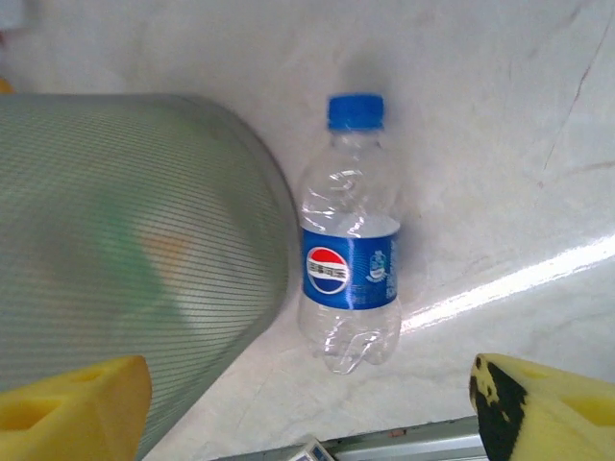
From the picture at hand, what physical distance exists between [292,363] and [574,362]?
0.206 meters

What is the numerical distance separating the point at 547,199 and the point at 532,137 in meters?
0.032

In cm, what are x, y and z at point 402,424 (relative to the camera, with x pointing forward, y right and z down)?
(29.1, 7.7, 15.0)

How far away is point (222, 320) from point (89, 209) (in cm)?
8.9

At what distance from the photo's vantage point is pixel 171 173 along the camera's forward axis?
19.8 cm

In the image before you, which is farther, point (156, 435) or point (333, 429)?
point (333, 429)

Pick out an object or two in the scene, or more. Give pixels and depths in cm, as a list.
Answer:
- blue label (351, 260): 19.8 cm

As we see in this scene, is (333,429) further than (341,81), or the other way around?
(333,429)

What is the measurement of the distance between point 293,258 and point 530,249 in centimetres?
15.2

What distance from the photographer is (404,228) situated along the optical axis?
23.4 cm

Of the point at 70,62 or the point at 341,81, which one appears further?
the point at 70,62

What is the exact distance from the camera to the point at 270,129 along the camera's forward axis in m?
0.258

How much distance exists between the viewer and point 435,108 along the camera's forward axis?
7.92 inches

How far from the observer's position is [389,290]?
0.210 metres

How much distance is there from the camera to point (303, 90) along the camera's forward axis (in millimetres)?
236

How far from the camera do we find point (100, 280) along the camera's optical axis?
16.2 cm

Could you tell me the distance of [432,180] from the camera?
21.5 cm

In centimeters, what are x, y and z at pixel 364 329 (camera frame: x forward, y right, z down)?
(21.0, 3.4, 5.5)
